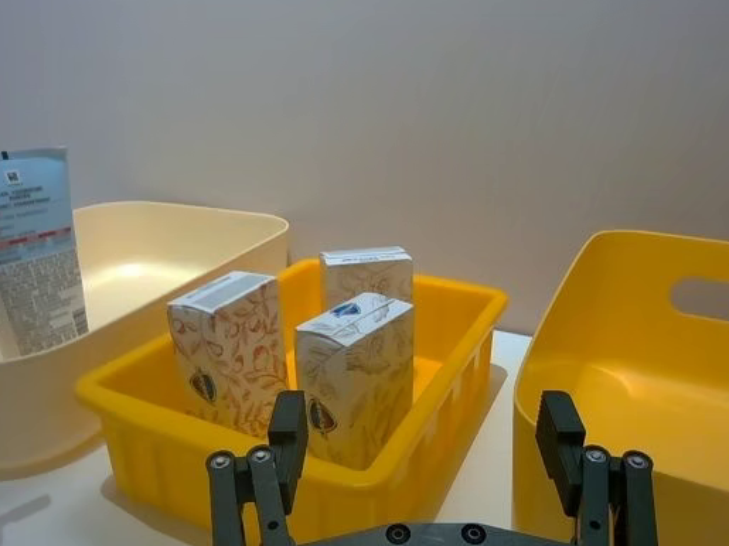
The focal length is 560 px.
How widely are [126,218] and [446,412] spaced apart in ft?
1.563

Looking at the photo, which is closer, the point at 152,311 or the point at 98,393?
the point at 98,393

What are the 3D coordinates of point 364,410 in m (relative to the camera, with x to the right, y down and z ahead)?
(0.000, 0.072, 0.289)

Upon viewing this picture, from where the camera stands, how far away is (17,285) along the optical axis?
35.5cm

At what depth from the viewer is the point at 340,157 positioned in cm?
53.7

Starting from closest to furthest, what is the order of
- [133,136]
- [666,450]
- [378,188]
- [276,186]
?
[666,450], [378,188], [276,186], [133,136]

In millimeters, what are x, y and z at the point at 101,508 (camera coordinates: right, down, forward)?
(-145, 130, 306)

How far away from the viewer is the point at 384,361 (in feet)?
0.966

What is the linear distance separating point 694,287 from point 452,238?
207 mm

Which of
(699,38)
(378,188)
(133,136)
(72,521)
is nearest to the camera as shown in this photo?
(72,521)

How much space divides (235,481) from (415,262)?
1.343ft

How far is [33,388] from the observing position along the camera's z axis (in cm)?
31.4

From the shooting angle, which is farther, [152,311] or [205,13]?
[205,13]

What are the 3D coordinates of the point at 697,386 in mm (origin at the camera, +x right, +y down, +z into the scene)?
(255, 87, 409)

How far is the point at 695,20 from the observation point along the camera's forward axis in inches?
15.19

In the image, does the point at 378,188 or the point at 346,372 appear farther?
the point at 378,188

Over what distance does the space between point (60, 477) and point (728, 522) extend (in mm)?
339

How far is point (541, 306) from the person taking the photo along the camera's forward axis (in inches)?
19.65

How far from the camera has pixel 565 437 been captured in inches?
5.89

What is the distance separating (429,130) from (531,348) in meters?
0.298

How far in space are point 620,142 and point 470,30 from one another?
0.149 m

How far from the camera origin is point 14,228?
35.0 centimetres

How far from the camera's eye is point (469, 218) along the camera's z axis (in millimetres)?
501
